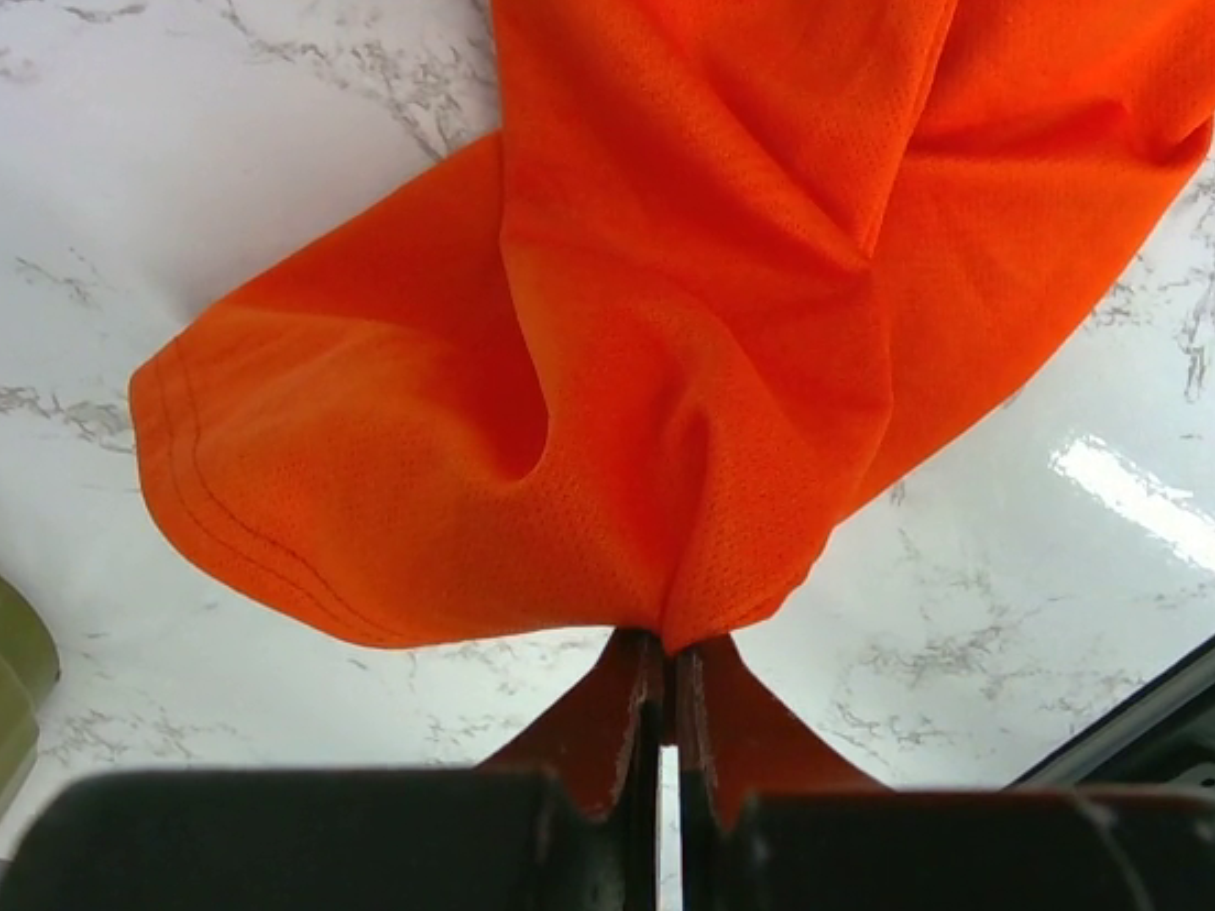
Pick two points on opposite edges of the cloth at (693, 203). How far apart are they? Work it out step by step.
Physical size ≈ 15.3 cm
Opposite edges: (493, 27), (955, 435)
Size in the image = √((955 − 493)² + (435 − 27)²) = 616 px
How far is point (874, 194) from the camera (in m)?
0.189
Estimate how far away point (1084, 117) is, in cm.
19.6
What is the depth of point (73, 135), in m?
0.210
